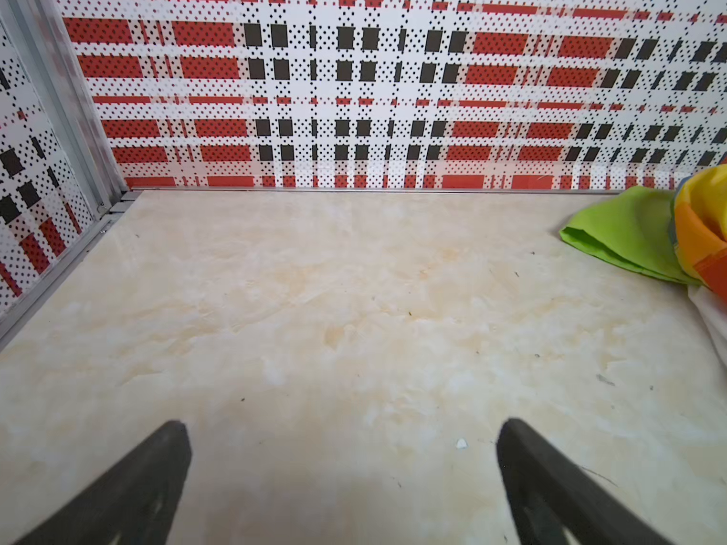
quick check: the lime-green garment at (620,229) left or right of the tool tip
right

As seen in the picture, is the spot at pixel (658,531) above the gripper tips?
no

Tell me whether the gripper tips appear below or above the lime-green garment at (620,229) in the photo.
below

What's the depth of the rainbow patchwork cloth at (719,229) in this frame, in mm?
272

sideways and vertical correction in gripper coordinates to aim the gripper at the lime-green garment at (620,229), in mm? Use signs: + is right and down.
[316, 47]

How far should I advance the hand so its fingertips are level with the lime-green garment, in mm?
266

